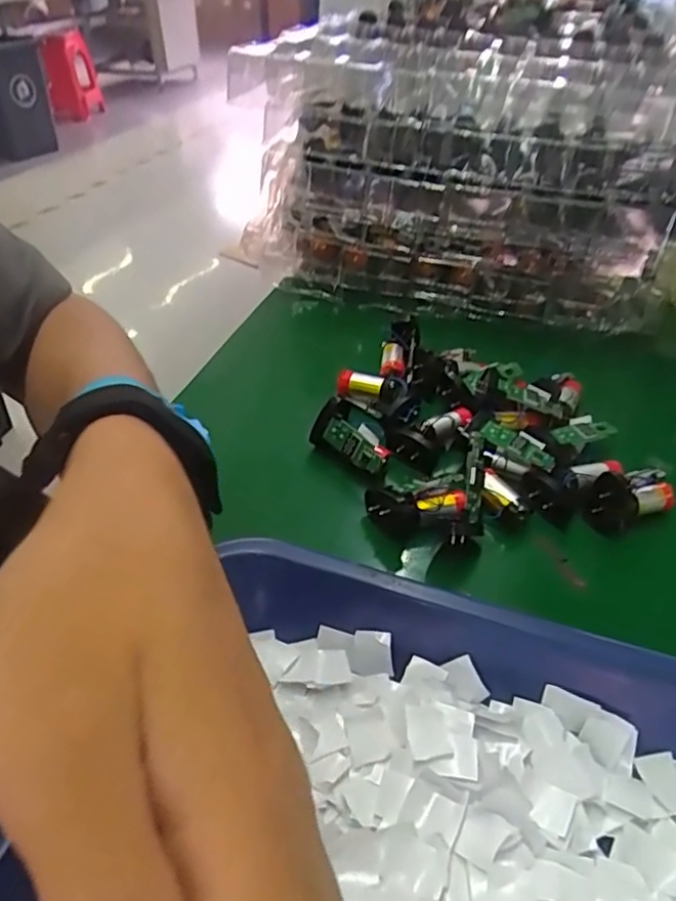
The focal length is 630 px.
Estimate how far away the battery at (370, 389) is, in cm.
39.4
